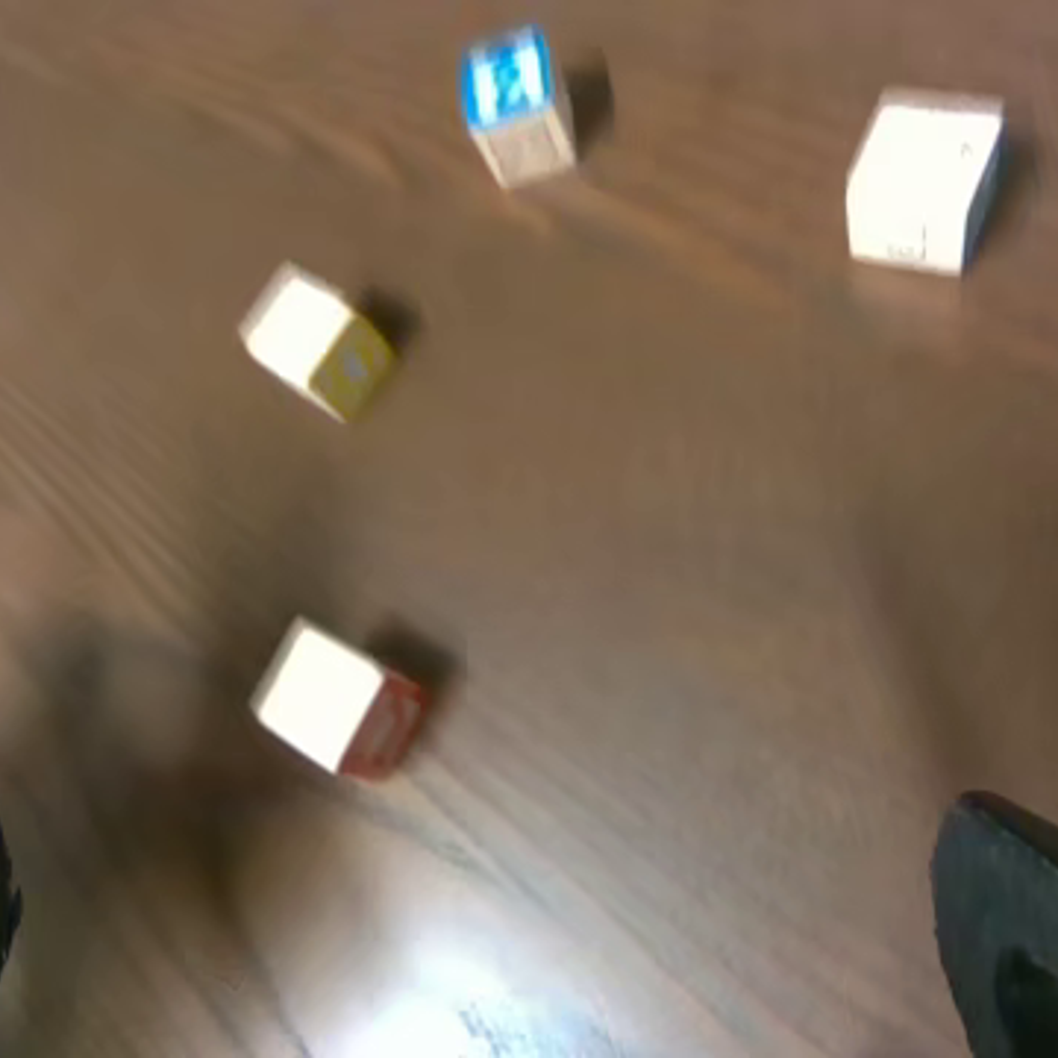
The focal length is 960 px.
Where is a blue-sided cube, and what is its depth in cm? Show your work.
Location: (515, 113)
Edges: (467, 124), (562, 93)
Apparent span = sqrt((562 - 467)**2 + (124 - 93)**2) = 100 px
Actual span ~ 3.2 cm
Distance = focal length * actual span / apparent span = 960 * 3.2 / 100 = 30.7 cm
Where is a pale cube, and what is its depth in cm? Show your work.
Location: (333, 703)
Edges: (270, 669), (406, 746)
Apparent span = sqrt((406 - 270)**2 + (746 - 669)**2) = 156 px
Actual span ~ 4.4 cm
Distance = focal length * actual span / apparent span = 960 * 4.4 / 156 = 27.1 cm
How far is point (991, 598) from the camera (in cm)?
23.0
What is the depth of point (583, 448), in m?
0.286
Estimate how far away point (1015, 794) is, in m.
0.215
